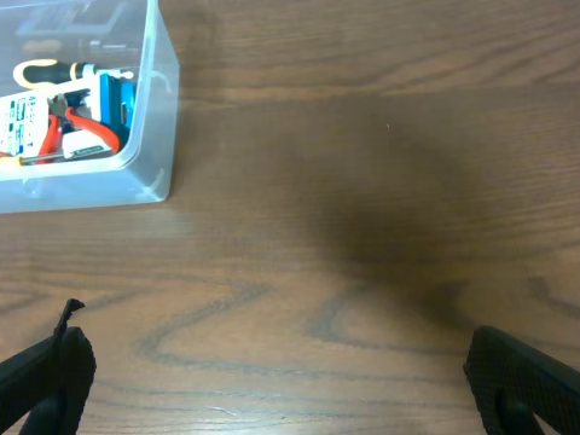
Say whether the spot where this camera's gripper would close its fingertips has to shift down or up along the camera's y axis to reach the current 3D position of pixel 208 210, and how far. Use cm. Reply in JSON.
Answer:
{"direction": "up", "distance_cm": 4.0}

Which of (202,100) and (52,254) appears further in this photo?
(202,100)

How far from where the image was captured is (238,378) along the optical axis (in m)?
0.30

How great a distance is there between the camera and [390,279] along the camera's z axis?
0.32 meters

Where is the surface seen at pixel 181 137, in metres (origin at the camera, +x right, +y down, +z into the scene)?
(-0.106, -0.079, 0.381)

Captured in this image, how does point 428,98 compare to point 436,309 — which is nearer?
point 436,309

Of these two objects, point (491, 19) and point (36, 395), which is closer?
point (36, 395)

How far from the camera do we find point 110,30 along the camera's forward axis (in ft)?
1.21

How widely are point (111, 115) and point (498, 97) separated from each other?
1.193ft

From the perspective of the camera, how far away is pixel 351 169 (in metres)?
0.35

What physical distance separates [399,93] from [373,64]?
0.138 ft

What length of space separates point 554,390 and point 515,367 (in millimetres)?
10

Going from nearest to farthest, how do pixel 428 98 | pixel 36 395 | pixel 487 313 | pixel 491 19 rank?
1. pixel 36 395
2. pixel 487 313
3. pixel 428 98
4. pixel 491 19

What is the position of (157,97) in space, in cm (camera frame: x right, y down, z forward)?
(-10.9, -9.9, 31.7)

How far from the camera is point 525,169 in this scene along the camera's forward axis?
13.45 inches

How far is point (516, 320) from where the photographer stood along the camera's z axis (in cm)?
30.0

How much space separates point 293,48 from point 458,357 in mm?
325

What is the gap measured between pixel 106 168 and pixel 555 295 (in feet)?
1.12

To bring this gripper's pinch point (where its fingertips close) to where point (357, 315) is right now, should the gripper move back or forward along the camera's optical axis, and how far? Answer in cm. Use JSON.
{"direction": "forward", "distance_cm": 21.6}

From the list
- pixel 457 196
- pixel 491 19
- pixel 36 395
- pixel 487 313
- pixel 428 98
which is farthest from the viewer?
pixel 491 19

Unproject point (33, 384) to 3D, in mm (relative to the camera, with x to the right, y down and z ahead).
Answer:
(-48, 31, 72)

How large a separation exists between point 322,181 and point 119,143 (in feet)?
0.61

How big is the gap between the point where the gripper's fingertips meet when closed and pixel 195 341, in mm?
239

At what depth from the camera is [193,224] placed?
0.35 metres

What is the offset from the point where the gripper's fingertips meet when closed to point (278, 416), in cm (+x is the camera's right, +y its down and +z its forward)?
(-0.5, 11.3, 19.5)

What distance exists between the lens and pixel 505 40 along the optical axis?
390 millimetres

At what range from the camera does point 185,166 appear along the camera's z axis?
0.37m
